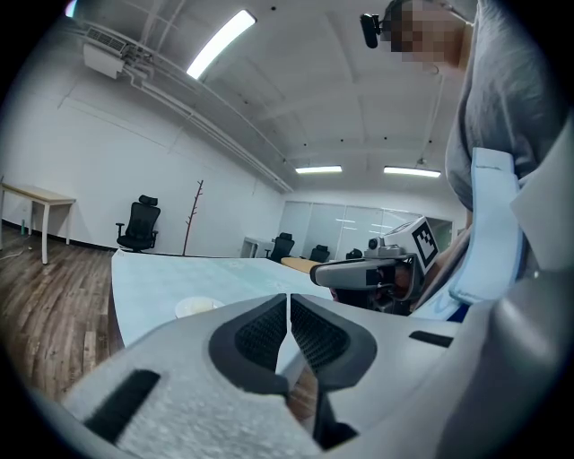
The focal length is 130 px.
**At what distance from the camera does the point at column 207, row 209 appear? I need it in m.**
approximately 2.87 meters

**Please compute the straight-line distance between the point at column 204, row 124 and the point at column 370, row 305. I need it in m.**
approximately 3.37 meters

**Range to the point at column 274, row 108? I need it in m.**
approximately 2.38 meters

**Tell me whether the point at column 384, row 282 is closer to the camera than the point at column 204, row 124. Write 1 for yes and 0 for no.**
1

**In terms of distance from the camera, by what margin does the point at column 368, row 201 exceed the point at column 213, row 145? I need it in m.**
approximately 0.82 meters

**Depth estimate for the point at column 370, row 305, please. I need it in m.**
approximately 0.16 meters

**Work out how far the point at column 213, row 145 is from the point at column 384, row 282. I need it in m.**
approximately 3.83 meters

